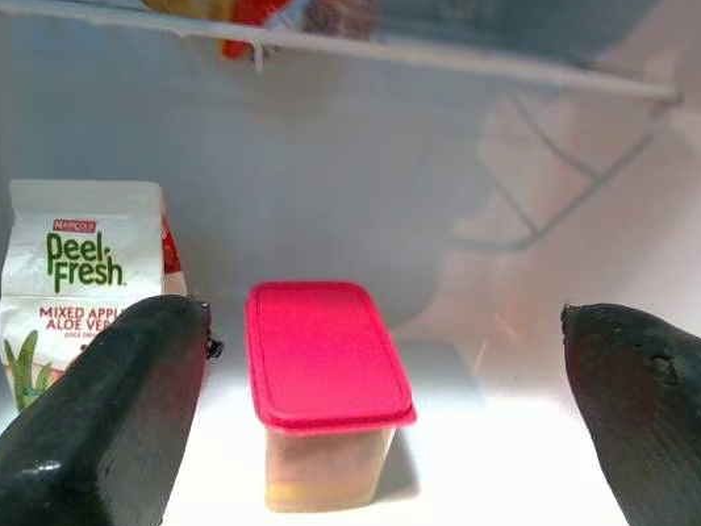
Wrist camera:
**Question:** The surface at 488,170 closer than the surface at 84,11?
**Answer:** no

**Question:** The surface at 631,406 or the surface at 322,115: which one is nearer the camera?
**Answer:** the surface at 631,406

**Question:** Depth-wise, how much farther is the surface at 432,376 than the surface at 15,217?
**Answer:** 4.0 inches

